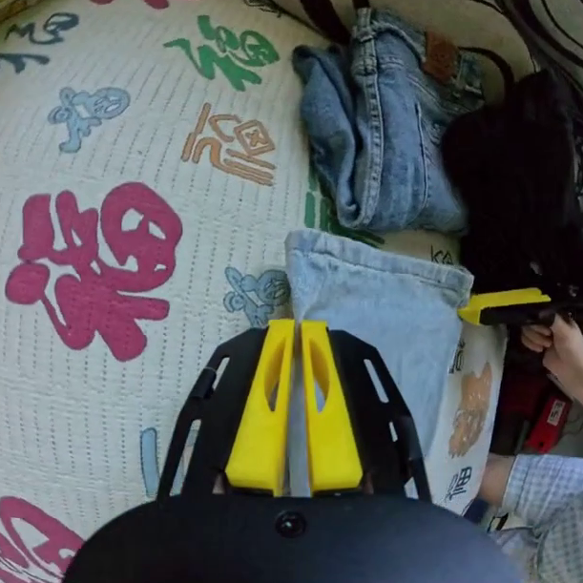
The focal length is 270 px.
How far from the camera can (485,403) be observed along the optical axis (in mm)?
478

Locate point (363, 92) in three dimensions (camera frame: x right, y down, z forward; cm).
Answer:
(7.3, -21.3, 23.6)

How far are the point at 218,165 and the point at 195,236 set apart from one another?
7.2cm

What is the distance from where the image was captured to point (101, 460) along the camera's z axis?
0.162 meters

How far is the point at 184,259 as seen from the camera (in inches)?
8.27

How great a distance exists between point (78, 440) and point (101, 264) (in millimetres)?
144

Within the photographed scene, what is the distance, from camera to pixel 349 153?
0.802 feet

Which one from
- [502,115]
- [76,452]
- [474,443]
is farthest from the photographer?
[474,443]

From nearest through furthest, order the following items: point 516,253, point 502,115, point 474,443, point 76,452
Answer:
point 76,452 < point 502,115 < point 516,253 < point 474,443

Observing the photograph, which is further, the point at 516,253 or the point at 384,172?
the point at 516,253

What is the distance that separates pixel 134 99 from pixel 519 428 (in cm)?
168.7

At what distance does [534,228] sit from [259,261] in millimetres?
351

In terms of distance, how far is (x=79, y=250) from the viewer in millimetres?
170

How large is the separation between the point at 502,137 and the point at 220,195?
12.83 inches

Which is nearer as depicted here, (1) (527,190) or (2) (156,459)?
(2) (156,459)

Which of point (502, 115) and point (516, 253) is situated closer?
point (502, 115)

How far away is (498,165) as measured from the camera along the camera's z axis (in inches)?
9.72

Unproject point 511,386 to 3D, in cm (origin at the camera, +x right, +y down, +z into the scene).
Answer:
(104.8, 43.3, 95.4)

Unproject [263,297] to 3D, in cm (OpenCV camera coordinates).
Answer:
(-2.5, 0.5, 24.0)

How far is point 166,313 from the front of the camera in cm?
20.0

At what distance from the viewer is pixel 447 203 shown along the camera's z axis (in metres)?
0.290

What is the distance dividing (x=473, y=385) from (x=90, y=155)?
2.207ft

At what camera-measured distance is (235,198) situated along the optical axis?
235 mm
